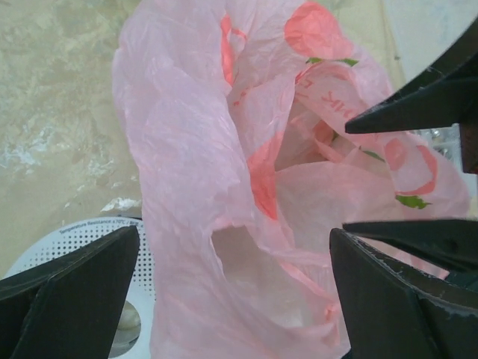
How far am I from the bag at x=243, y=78, measured at the fingertips? (in cm)
about 19cm
